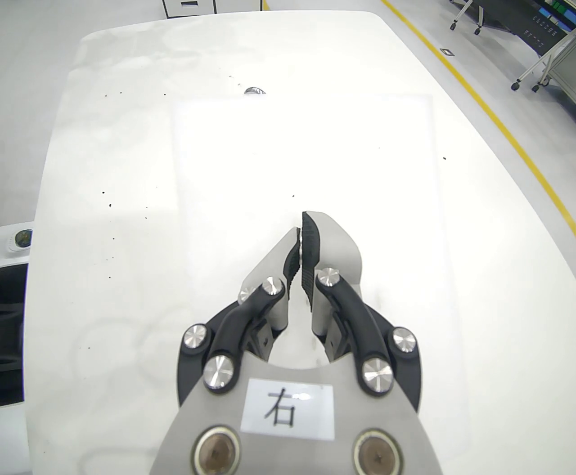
Tell me how far into the scene the white table at <315, 148> sits, measured from the camera. (in cm) A rough figure will do. Answer in a sentence. From where the picture was taken, the white table at <315, 148> is about 27 cm away.
Work out how far pixel <139, 149> is from the camera's viewpoint. (in cm) A rough figure will do. Answer in a sentence. The depth of pixel <139, 149> is 25 cm.
Where along the depth axis is pixel <137, 356>, counting from the camera? (in cm) A rough figure will do. Answer in a sentence. The picture puts pixel <137, 356> at a depth of 17 cm.
Which is at a greater distance from the camera, pixel <431, 34> or pixel <281, 122>? Answer in a sentence. Of the two, pixel <431, 34> and pixel <281, 122>, the farther is pixel <431, 34>.
what is distance of pixel <360, 52> to the camera
(in cm) A rough figure will do. Answer in a sentence. The distance between the lens and pixel <360, 52> is 38 cm.
Need to know the nearer one: pixel <326, 78> or pixel <291, 136>. Answer in a sentence. Comparing pixel <326, 78> and pixel <291, 136>, the smaller distance from the camera belongs to pixel <291, 136>.
Report the point-to-point distance between pixel <139, 149> and the white table at <315, 148>. (in cm) A rough figure will do. Answer in a sentence. A straight line from pixel <139, 149> to the white table at <315, 148> would be 22 cm long.
